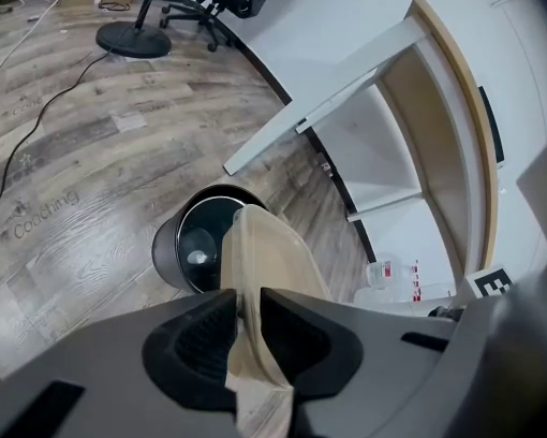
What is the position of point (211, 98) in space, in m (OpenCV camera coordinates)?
(-0.321, -0.664, 0.724)

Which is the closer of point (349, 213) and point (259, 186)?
point (259, 186)

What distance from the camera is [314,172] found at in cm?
136.1

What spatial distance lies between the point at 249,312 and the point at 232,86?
126.8cm

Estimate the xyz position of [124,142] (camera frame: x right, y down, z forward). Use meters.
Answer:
(-0.487, -0.256, 0.380)

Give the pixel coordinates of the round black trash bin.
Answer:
(165, 251)

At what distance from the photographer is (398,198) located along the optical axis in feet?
4.698

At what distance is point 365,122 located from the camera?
3.983ft

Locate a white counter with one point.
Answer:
(411, 120)

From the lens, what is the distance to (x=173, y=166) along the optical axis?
0.497m

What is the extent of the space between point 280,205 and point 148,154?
657 mm

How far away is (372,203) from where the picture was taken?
157.8 cm

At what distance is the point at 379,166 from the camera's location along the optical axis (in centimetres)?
137.4

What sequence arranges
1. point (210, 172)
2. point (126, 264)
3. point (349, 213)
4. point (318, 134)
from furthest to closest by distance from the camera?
point (349, 213)
point (318, 134)
point (210, 172)
point (126, 264)

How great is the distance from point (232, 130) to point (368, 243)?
1.842m

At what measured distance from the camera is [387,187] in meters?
1.431

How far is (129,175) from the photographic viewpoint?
38.1 centimetres

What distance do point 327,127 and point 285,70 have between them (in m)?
0.668

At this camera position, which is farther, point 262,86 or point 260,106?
point 262,86
